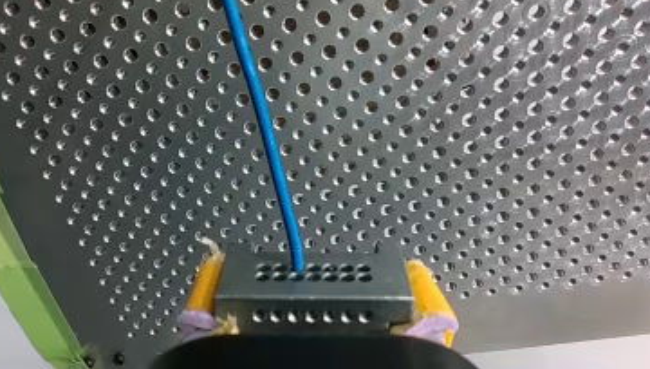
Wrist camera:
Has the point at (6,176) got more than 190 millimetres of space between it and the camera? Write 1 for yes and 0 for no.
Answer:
1
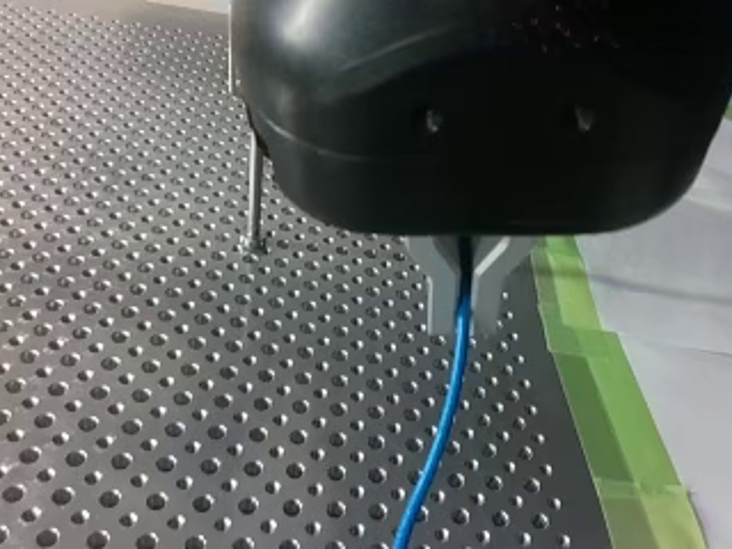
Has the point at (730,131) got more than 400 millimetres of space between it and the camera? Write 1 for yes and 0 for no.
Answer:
1
